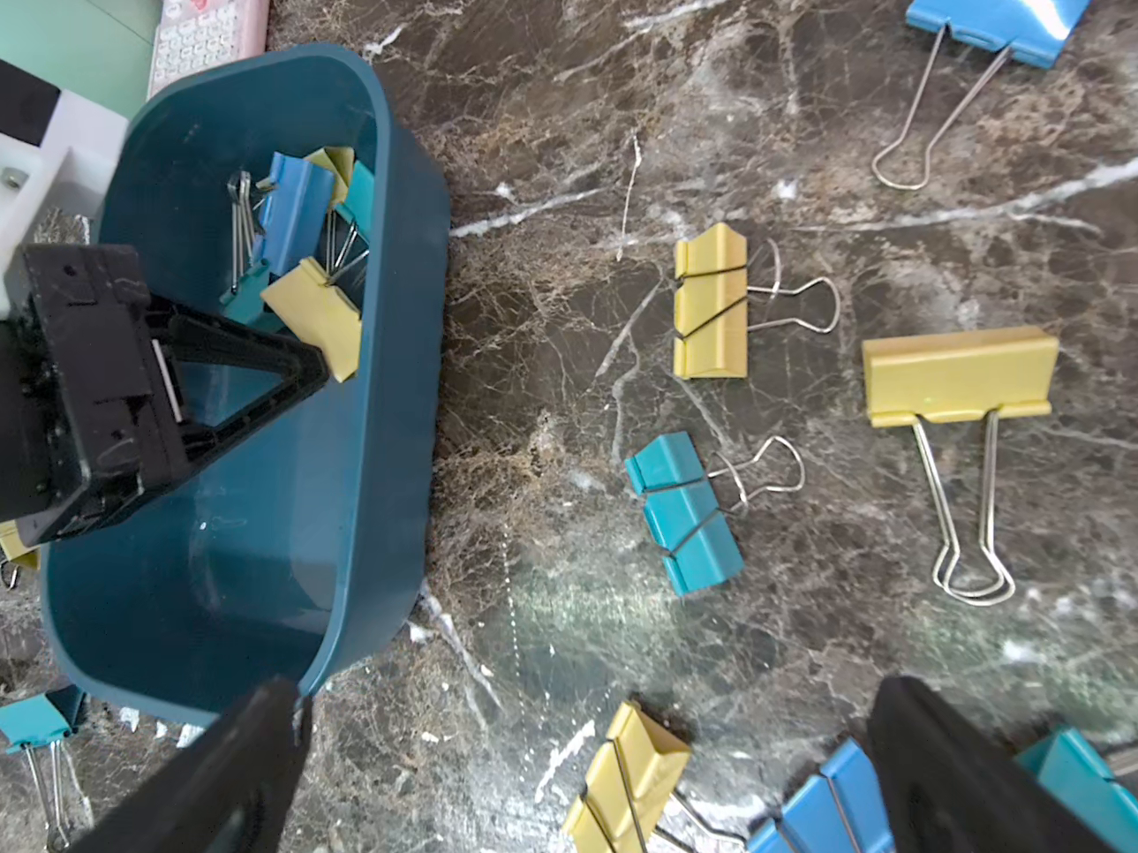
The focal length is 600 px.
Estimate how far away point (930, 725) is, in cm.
8.1
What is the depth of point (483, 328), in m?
0.270
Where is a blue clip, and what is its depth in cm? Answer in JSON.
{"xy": [828, 837], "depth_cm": 18.5}
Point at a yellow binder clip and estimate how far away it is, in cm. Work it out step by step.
Pixel: (946, 378)
Edge pixels: (959, 333), (982, 605)
Size in pixels = √((982 - 959)² + (605 - 333)²) = 273 px
Physical size ≈ 8.2 cm
Distance from the camera = focal length × physical size / size in pixels = 600 × 8.2 / 273 = 18.0 cm
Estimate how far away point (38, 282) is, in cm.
15.9
